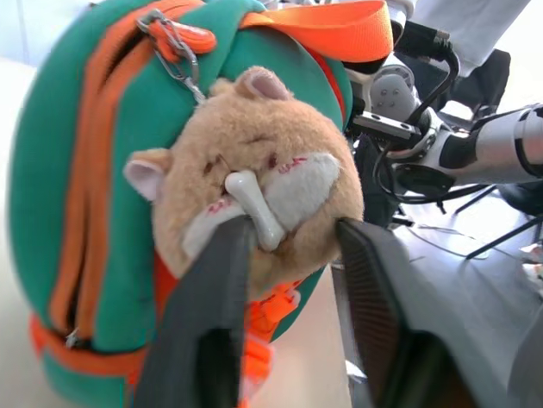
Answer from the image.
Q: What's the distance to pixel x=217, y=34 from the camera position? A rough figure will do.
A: It's 5 inches away.
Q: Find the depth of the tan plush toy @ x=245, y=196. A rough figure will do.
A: Its depth is about 4 inches.
